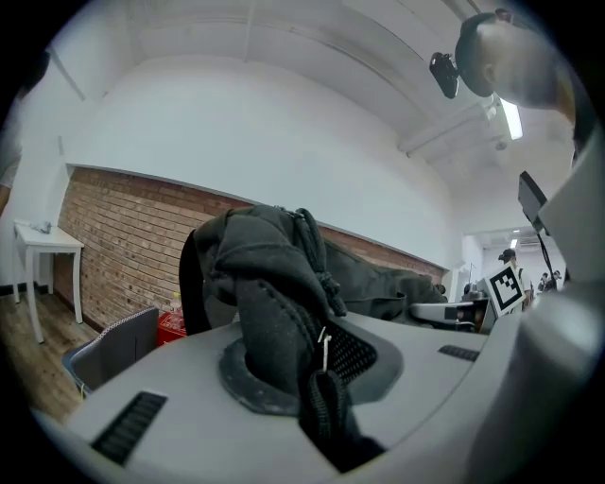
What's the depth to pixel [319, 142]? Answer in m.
Somewhere near 1.022 meters.
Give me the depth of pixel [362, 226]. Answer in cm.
Maybe 111.7 centimeters.
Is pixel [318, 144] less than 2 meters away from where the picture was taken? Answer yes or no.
yes
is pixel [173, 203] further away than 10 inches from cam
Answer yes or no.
yes
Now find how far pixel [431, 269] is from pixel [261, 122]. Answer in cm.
It comes to 280.3 centimeters.
